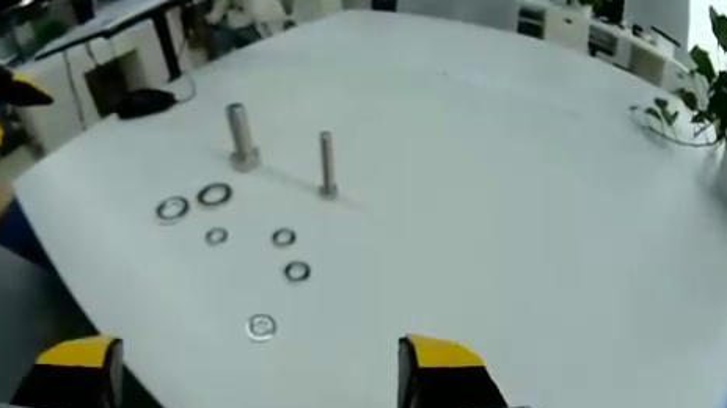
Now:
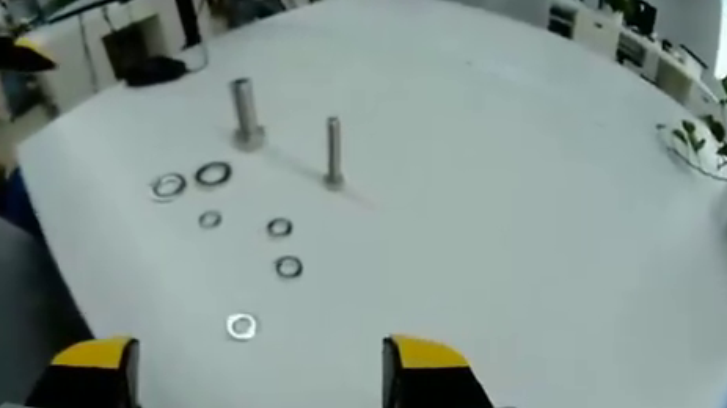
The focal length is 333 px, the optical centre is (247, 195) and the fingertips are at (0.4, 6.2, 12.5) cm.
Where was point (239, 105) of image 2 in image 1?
[234, 129]
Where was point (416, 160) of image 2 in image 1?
[404, 167]
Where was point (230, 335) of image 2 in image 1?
[249, 338]
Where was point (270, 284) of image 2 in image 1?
[281, 289]
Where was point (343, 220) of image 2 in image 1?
[343, 227]
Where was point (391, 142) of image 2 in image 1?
[379, 152]
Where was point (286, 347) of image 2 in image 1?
[302, 347]
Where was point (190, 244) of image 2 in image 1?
[199, 260]
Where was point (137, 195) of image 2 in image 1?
[142, 219]
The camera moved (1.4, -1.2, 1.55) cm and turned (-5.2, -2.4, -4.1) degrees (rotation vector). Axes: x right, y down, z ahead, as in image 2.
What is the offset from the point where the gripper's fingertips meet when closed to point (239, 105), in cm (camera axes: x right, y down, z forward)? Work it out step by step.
Same point in image 1: (234, 129)
Lens distortion: small
Without the rotation = (234, 129) rotated by (5.2, 2.4, 4.1) degrees = (254, 97)
Disparity in x = 254 - 239 = 15 px
Pixels from centre = 254 - 247 = 7 px
Depth = (focal length * move right - pixels from centre * move ahead) / disparity = (333 * 1.4 - 7 * 1.55) / 15 = (466.2 - 10.85) / 15 = 455.35 / 15 = 30.4 cm
Right of the camera = (x - centre x) * depth / focal length = (239 - 247) * 30.4 / 333 = -0.7 cm
Down from the camera = (y - centre y) * depth / focal length = (105 - 195) * 30.4 / 333 = -8.2 cm
From the fingertips = (right, down, depth) - fingertips = (-0.7, -8.2, 30.4) - (0.4, 6.2, 12.5) = (-1.1, -14.4, 17.9) cm
Is that point where the fingertips would close? no
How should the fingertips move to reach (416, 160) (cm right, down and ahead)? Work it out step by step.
Same point in image 1: (404, 167)
Lens distortion: too large to triangulate
Estimated depth ≈ 27.6 cm
Right of the camera ≈ 15.5 cm
Down from the camera ≈ -3.1 cm
From the fingertips = (right, down, depth) - fingertips = (15.5, -3.1, 27.6) - (0.4, 6.2, 12.5) = (15.1, -9.3, 15.1) cm
Is that point where the fingertips would close? no
